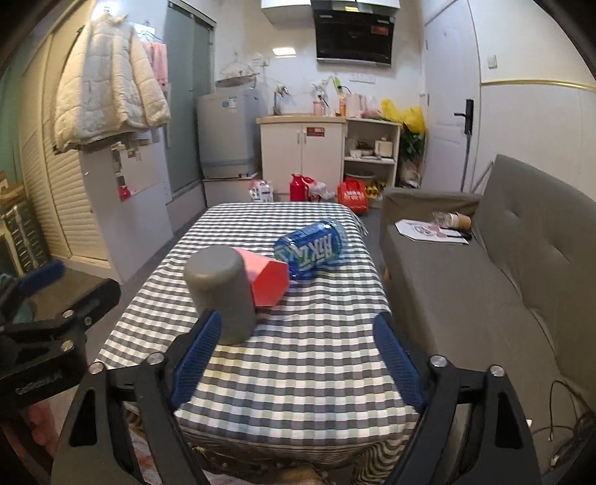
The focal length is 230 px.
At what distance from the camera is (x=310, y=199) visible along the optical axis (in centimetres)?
176.0

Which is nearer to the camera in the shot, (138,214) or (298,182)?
(138,214)

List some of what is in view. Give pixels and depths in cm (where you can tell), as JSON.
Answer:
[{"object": "blue water bottle", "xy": [311, 248]}, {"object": "pink box", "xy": [266, 282], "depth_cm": 28.6}, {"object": "cup", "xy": [224, 295], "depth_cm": 21.9}, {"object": "grey sofa", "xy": [503, 261]}]

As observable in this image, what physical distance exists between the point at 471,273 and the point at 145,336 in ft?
3.136

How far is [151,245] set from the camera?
1.348 metres

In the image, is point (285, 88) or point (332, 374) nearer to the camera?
point (332, 374)

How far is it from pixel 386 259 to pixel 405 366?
999 mm

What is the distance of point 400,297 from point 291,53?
2.354 m

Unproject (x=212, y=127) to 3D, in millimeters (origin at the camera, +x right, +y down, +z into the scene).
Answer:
(-746, -1073, 1700)

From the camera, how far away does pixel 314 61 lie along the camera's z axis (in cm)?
169.7

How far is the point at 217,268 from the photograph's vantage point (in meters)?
0.217

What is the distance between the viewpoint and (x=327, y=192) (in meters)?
1.828

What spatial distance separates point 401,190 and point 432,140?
1147 millimetres

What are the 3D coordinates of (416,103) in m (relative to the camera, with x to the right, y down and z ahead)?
(1.191, -1.471, 1.743)

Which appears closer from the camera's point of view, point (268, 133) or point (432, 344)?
point (432, 344)

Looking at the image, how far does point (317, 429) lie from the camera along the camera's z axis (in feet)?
0.538

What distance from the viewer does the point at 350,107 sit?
5.644ft

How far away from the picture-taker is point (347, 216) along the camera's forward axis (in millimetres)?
564
